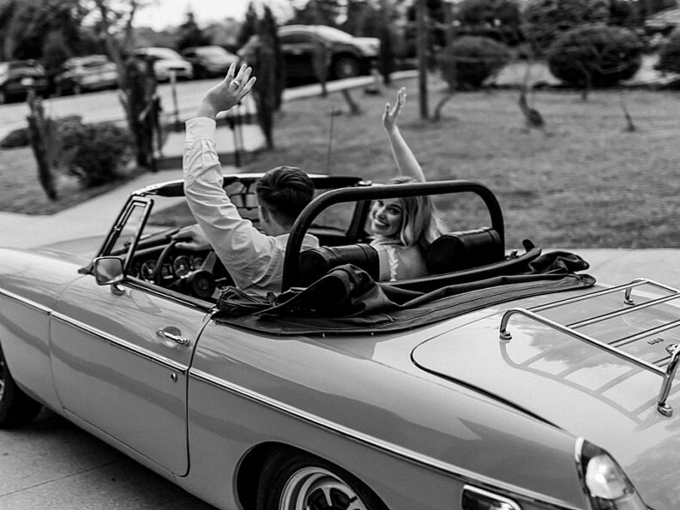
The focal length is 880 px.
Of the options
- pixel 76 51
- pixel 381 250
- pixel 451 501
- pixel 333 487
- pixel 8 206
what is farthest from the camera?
pixel 76 51

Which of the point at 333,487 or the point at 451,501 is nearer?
the point at 451,501

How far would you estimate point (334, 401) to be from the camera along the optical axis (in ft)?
8.92

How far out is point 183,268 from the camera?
4472mm

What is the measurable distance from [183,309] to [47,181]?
11.1 metres

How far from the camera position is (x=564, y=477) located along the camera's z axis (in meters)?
2.19

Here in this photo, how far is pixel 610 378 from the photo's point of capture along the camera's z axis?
8.57ft

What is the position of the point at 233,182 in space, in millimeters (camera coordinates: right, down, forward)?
(-559, -384, 4632)

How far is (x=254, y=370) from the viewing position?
3.03 meters

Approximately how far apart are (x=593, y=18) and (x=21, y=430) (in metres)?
10.6

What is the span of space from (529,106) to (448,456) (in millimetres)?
12049

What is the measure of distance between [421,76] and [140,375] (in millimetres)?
11965

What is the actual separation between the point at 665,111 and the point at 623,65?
3.48 feet

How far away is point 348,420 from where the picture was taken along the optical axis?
8.71ft

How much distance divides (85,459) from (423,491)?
8.38 feet

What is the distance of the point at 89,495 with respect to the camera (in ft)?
13.2

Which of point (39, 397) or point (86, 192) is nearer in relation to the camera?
point (39, 397)

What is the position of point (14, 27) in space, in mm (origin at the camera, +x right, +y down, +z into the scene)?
(-6957, -4853, 18812)

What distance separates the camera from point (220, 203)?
3.51 metres

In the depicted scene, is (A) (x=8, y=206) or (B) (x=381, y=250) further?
(A) (x=8, y=206)

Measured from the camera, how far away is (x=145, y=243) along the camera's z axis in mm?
4778

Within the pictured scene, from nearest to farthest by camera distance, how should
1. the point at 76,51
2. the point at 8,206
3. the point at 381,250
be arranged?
the point at 381,250 < the point at 8,206 < the point at 76,51

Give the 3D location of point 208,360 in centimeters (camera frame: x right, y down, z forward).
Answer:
(-48, 38, 321)
